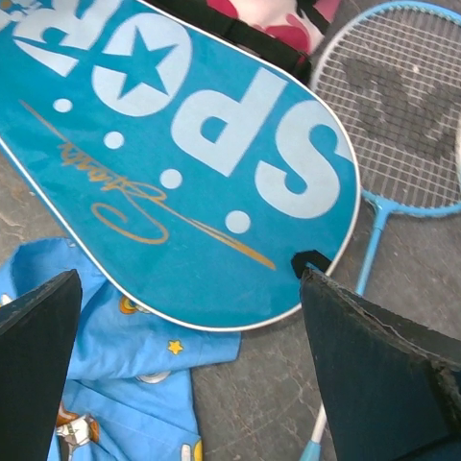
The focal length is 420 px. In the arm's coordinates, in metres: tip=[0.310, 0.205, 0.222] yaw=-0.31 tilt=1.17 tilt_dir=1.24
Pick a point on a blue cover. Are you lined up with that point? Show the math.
Blue cover: pixel (178, 151)
Where the gripper would land if lowered vertically: (182, 320)
Offset right in the image: about -0.004 m
Offset up in the image: about 0.151 m
Image right, in the arm's axes = (cos(yaw), sin(yaw)) = (cos(-0.31), sin(-0.31)) = (0.952, -0.305)
Image up, in the arm's axes = (-sin(yaw), cos(yaw)) = (0.305, 0.952)
Move = offset right * image right + offset up * image up = -0.004 * (0.952, -0.305) + 0.151 * (0.305, 0.952) = (0.042, 0.145) m
New position = tip + move = (0.310, 0.205) + (0.042, 0.145) = (0.352, 0.350) m
Length of the move = sqrt(0.042^2 + 0.145^2) = 0.151 m
Lined up (within 0.02 m)? 0.151 >= 0.02, so no
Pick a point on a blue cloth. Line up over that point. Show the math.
Blue cloth: pixel (135, 352)
Where the gripper would land if lowered vertically: (182, 320)
Offset right in the image: about -0.036 m
Offset up in the image: about -0.025 m
Image right, in the arm's axes = (cos(yaw), sin(yaw)) = (cos(-0.31), sin(-0.31)) = (0.952, -0.305)
Image up, in the arm's axes = (-sin(yaw), cos(yaw)) = (0.305, 0.952)
Move = offset right * image right + offset up * image up = -0.036 * (0.952, -0.305) + (-0.025) * (0.305, 0.952) = (-0.042, -0.013) m
New position = tip + move = (0.310, 0.205) + (-0.042, -0.013) = (0.268, 0.192) m
Length of the move = sqrt((-0.042)^2 + (-0.013)^2) = 0.044 m
Lined up before moving (within 0.02 m)? 0.044 >= 0.02, so no
